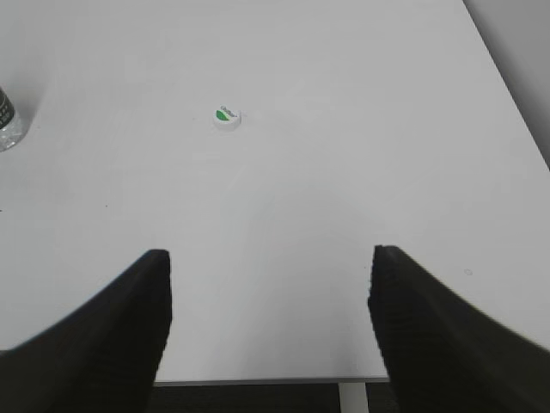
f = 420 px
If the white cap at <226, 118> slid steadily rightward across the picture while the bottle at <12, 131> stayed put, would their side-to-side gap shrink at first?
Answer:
no
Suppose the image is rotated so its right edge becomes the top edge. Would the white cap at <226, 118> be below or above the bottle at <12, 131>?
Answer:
above
